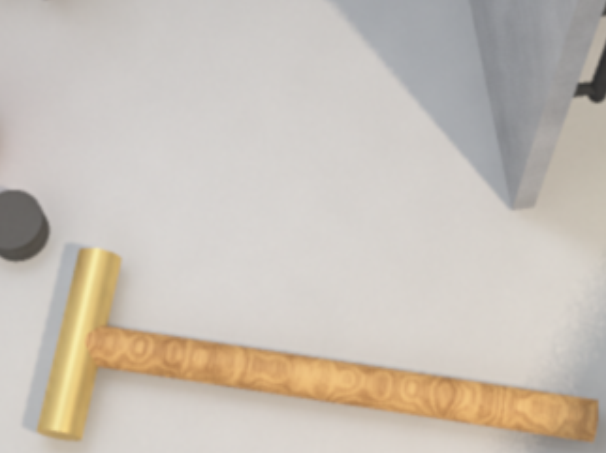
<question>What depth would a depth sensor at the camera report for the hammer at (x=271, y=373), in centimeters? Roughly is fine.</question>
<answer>86cm.</answer>
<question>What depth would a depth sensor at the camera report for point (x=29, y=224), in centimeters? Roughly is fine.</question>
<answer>89cm.</answer>
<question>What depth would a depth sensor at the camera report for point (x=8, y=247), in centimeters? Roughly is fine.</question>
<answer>89cm.</answer>
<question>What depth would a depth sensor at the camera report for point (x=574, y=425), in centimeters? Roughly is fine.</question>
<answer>84cm.</answer>
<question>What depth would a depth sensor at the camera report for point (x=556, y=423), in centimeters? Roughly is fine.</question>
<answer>85cm.</answer>
